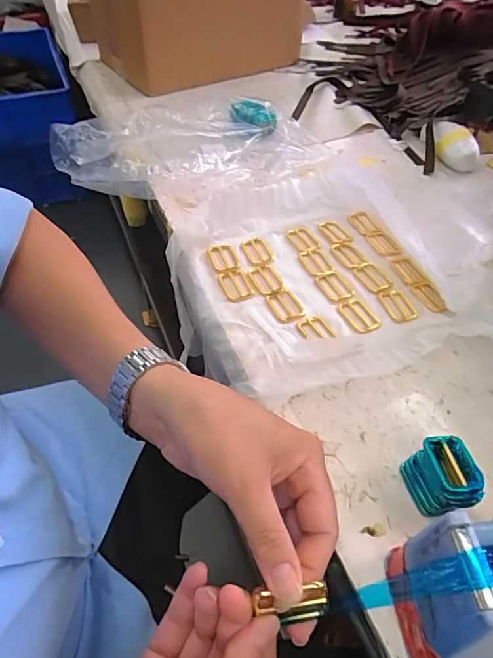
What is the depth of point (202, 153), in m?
0.647
